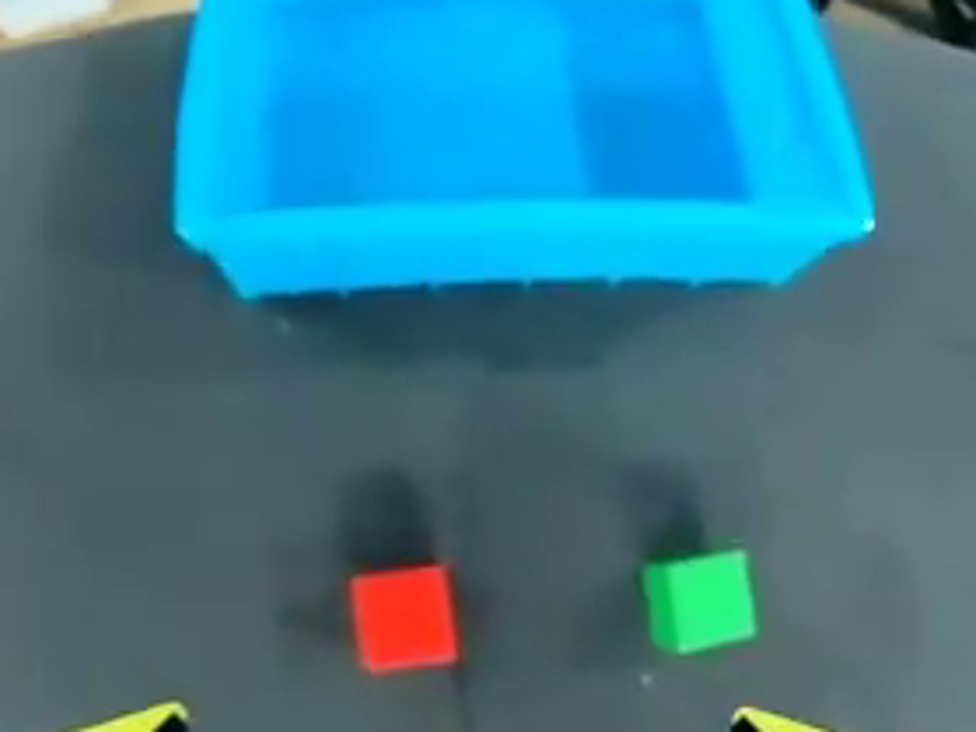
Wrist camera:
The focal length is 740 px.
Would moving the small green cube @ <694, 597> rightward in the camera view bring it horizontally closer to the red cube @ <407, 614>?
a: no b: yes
a
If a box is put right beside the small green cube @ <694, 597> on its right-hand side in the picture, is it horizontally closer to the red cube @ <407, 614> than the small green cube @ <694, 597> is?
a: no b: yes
a
